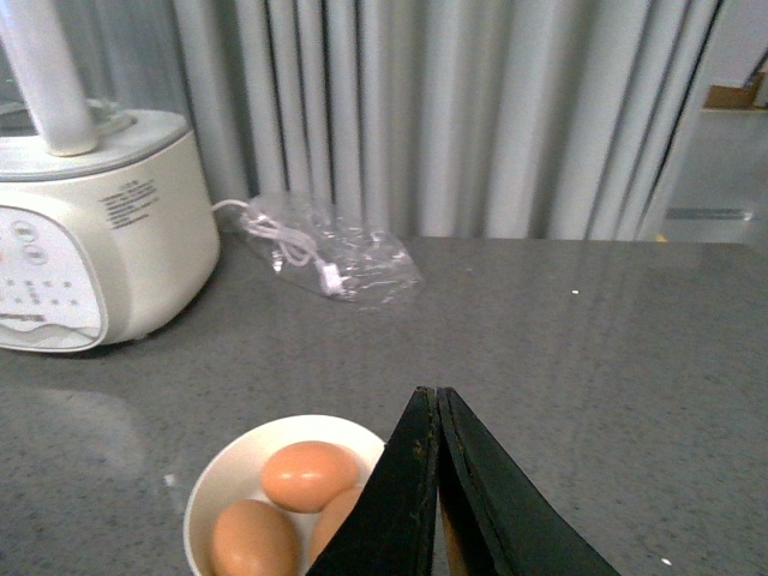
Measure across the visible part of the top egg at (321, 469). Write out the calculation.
Physical span: about 5.4 cm
Edge pixels: (267, 496), (352, 454)
Apparent span = sqrt((352 - 267)^2 + (496 - 454)^2) = 95 px
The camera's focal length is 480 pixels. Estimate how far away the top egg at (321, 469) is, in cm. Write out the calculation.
Depth = focal length * physical span / apparent span = 480 * 5.4 / 95 = 27.3 cm
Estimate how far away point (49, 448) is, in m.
0.339
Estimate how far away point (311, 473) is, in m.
0.276
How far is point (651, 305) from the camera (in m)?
0.495
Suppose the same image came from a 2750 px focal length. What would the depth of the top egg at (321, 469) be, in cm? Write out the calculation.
Depth = focal length * physical span / apparent span = 2750 * 5.4 / 95 = 156.3 cm
